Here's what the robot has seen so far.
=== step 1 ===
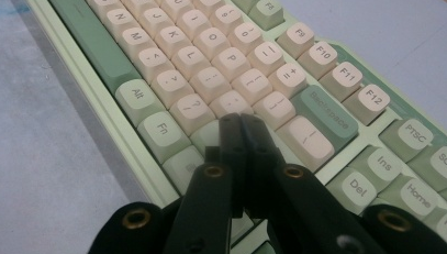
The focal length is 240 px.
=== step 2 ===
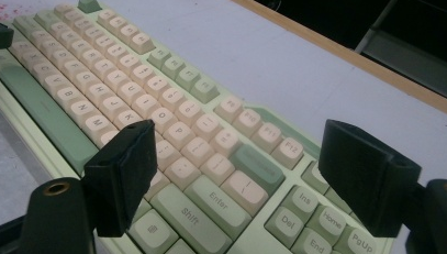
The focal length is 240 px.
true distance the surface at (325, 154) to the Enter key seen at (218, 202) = 7.2 cm
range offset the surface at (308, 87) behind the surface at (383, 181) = 22.7 cm
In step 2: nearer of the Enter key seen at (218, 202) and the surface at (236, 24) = the Enter key seen at (218, 202)
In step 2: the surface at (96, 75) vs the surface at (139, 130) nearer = the surface at (139, 130)
